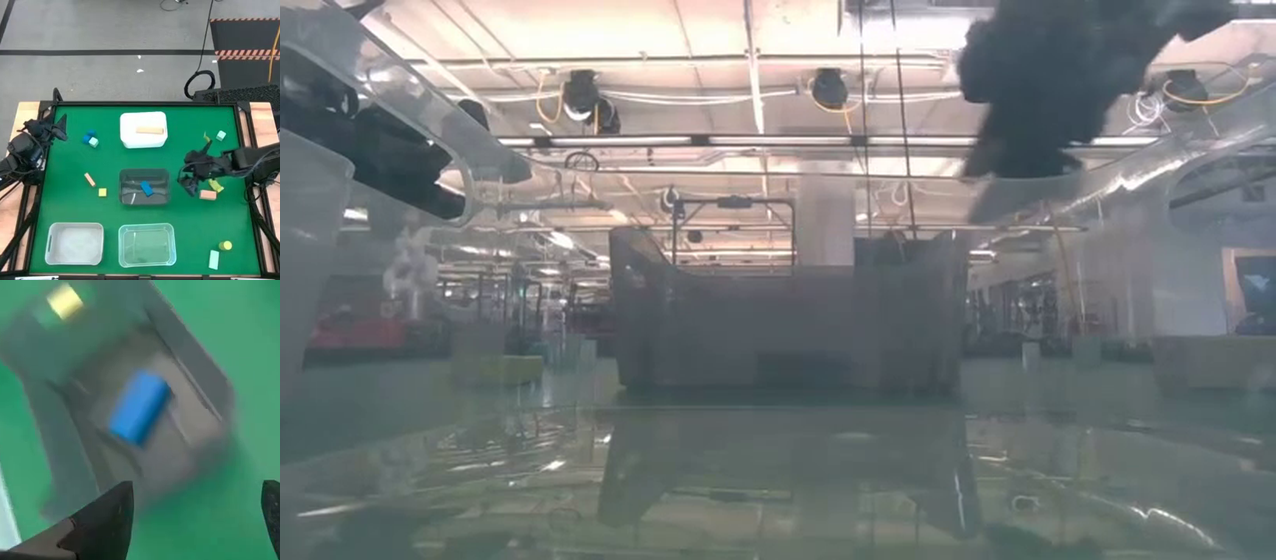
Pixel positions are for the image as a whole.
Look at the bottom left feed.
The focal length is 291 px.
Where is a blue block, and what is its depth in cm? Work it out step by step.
Pixel: (139, 407)
Edges: (123, 438), (158, 376)
Size in the image = √((158 − 123)² + (438 − 376)²) = 71 px
True size ≈ 6.1 cm
Depth = focal length × true size / size in the image = 291 × 6.1 / 71 = 25.0 cm
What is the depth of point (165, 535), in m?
0.22
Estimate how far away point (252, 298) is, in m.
0.27
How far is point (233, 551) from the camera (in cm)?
20.4
